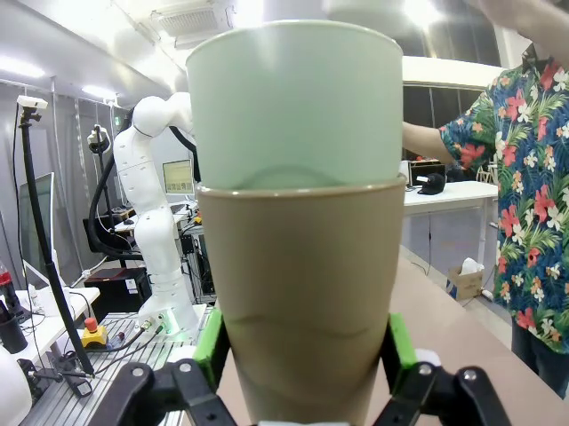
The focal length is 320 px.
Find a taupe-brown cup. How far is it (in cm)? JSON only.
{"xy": [303, 259], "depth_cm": 8.9}
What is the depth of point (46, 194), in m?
0.80
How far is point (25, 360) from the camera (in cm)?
58.6
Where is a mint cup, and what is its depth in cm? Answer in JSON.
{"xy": [297, 99], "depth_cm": 7.8}
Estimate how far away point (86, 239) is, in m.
3.85
